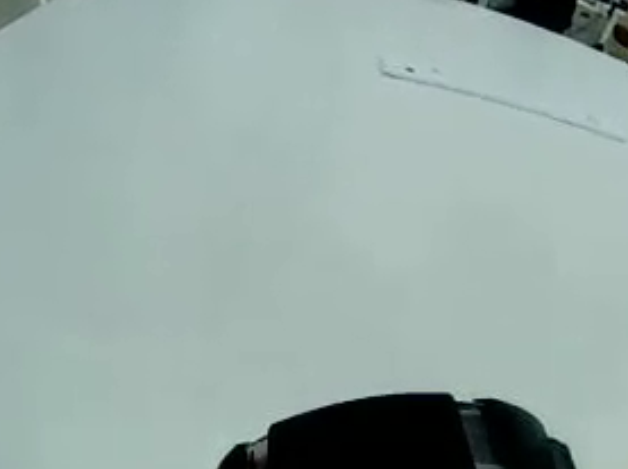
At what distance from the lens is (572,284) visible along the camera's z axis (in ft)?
0.78

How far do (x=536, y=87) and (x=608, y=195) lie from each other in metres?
0.22

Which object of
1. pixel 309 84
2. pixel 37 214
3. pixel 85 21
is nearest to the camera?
pixel 37 214

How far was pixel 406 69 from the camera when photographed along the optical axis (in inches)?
17.35

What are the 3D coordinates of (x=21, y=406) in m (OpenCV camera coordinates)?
(-0.114, 0.060, 0.149)

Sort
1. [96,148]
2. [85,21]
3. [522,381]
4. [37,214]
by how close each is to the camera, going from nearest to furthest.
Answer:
[522,381]
[37,214]
[96,148]
[85,21]

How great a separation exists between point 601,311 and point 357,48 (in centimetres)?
35.0

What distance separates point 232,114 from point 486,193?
0.585ft

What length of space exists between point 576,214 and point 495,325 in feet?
0.47

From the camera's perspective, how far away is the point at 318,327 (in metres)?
0.20

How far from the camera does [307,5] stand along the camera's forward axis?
568mm

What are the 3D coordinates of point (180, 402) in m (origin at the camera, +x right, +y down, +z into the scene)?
(-0.051, 0.059, 0.163)

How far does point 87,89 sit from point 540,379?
35.7 cm

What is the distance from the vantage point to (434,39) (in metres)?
0.54

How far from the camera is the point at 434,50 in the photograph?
1.657 ft

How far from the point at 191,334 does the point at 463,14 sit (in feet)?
2.36

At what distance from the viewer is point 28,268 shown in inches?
7.79

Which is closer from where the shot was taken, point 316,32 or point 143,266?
point 143,266

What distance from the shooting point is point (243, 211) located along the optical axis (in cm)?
24.6

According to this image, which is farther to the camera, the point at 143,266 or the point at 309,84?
the point at 309,84

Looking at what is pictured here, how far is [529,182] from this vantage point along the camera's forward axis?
1.030 ft

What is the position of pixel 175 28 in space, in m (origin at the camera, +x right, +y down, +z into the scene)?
(-0.149, -0.208, 0.447)

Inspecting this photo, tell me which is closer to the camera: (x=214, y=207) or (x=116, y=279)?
(x=116, y=279)
